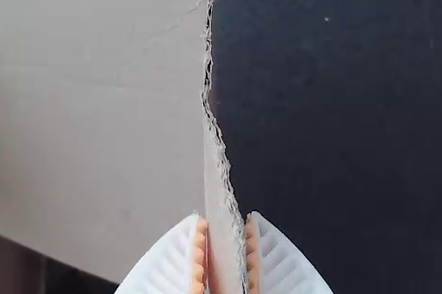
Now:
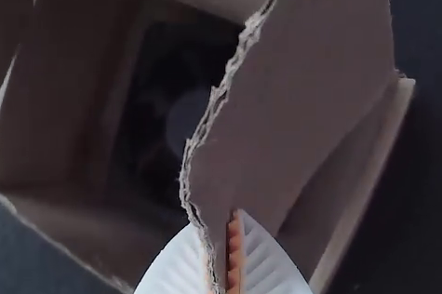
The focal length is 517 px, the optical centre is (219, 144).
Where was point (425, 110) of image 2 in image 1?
hidden
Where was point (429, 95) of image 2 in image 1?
hidden
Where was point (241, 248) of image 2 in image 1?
moved
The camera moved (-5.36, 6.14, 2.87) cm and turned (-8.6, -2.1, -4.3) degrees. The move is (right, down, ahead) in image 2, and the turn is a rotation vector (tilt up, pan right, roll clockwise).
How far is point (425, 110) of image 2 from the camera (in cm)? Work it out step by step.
In image 1: hidden, so can't triangulate
Estimated depth ≈ 24.2 cm
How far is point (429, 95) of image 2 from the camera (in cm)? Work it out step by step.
In image 1: hidden, so can't triangulate
Estimated depth ≈ 24.1 cm
